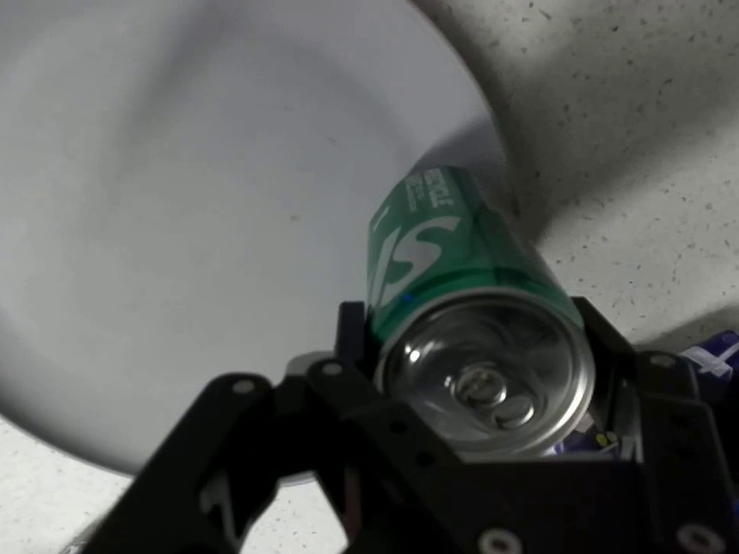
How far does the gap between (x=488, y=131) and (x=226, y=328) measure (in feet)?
0.48

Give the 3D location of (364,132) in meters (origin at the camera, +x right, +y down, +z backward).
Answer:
(-0.002, -0.057, -0.222)

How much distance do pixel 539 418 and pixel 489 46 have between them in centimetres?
13.9

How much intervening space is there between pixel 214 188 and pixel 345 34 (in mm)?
81

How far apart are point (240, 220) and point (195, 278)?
0.04 m

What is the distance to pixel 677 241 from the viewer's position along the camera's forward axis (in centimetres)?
25.4

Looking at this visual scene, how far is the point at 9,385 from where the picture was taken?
26.7 centimetres

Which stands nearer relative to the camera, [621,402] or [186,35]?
[621,402]

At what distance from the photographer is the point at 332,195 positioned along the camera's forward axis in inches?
9.21

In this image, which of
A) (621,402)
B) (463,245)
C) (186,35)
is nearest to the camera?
(621,402)

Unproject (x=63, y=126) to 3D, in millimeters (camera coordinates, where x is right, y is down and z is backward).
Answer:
(-119, -59, -216)

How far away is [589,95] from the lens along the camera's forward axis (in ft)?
0.72

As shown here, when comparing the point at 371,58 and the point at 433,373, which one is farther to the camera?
the point at 371,58

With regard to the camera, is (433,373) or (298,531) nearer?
(433,373)

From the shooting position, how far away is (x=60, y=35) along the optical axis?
199mm

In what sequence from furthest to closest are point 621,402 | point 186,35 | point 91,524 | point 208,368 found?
point 91,524
point 208,368
point 186,35
point 621,402

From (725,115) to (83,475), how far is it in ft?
1.19

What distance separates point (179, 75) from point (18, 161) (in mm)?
76

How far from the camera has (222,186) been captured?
0.756ft

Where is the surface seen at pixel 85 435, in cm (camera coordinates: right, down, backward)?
(-14.4, 8.0, -28.3)

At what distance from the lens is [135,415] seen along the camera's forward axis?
0.29 meters

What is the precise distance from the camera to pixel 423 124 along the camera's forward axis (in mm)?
218

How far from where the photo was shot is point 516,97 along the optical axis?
22.0cm
